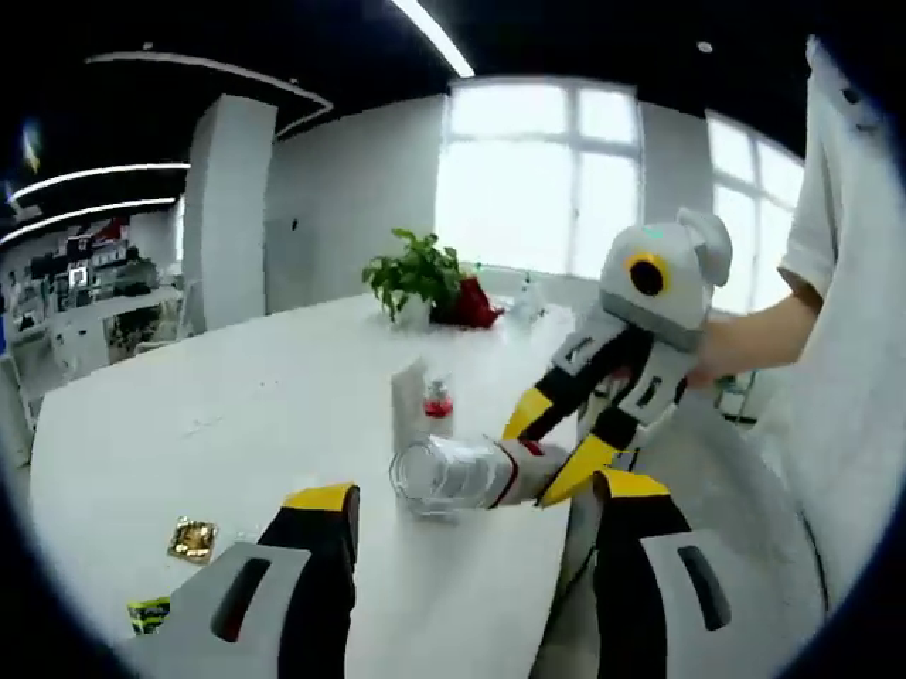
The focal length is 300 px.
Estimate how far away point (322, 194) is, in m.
2.765
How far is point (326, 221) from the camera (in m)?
2.820
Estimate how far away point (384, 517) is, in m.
0.304
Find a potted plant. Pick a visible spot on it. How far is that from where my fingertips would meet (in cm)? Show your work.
Where the fingertips would meet: at (453, 454), depth ≈ 12.4 cm
Potted plant: at (419, 282), depth ≈ 100.2 cm
Ahead = object depth - fingertip depth = 100.2 - 12.4 = 87.8 cm
Right of the fingertips ≈ -13.2 cm
Down from the fingertips ≈ -24.4 cm
Distance = √(ahead² + right² + down²) = √(87.8² + (-13.2)² + (-24.4)²) = 92.1 cm
